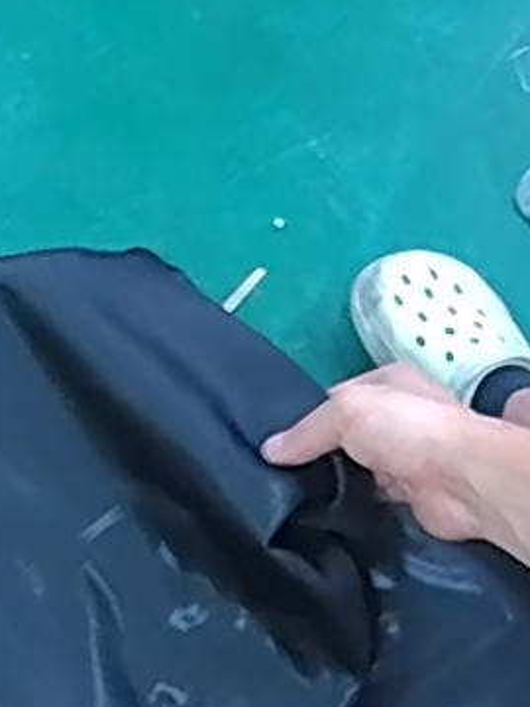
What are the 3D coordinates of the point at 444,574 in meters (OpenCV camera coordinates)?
(0.103, 0.127, 0.629)

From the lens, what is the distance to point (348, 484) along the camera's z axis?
1.913ft

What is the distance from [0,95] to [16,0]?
3.77 inches

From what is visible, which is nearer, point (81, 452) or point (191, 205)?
point (81, 452)

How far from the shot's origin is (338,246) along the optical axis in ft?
3.111

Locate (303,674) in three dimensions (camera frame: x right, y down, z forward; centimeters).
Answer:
(2.1, 17.3, 58.9)

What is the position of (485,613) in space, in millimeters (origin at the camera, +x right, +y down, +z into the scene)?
(125, 148, 621)

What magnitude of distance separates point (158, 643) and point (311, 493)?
12.5 centimetres

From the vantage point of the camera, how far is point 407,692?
23.73 inches

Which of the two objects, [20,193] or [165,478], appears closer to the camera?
[165,478]

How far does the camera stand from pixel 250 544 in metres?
0.563

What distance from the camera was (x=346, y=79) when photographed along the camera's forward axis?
0.982 metres

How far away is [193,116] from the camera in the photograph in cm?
96.7

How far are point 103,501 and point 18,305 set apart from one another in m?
0.127

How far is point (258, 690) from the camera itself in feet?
1.949

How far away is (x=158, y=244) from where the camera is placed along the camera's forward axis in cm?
92.6

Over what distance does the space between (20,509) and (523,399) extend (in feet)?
1.163

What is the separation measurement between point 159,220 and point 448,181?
0.247 m

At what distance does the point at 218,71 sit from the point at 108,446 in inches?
18.69

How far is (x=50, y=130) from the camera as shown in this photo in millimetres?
948
